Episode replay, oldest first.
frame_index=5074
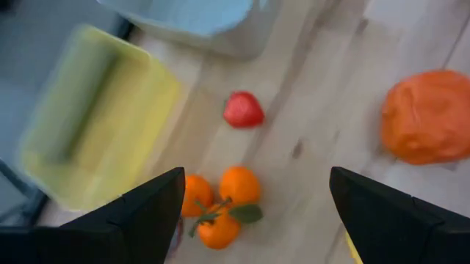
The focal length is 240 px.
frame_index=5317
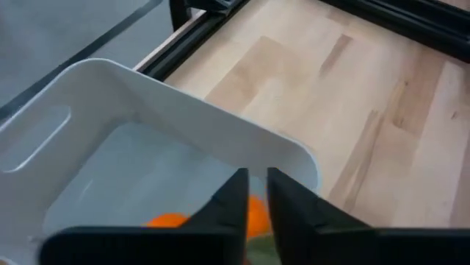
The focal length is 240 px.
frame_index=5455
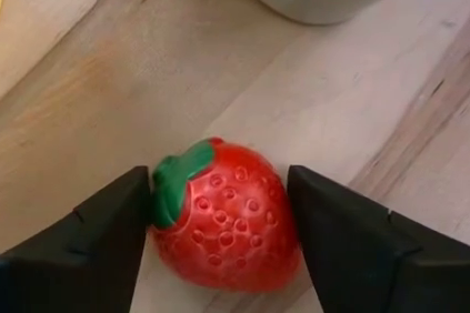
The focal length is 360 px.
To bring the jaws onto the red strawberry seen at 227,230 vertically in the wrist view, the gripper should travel 0.2 centimetres down.
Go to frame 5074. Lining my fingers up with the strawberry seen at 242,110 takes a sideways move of 0.5 centimetres to the left.
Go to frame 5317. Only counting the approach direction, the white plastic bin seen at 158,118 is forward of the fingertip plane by 11.3 centimetres.
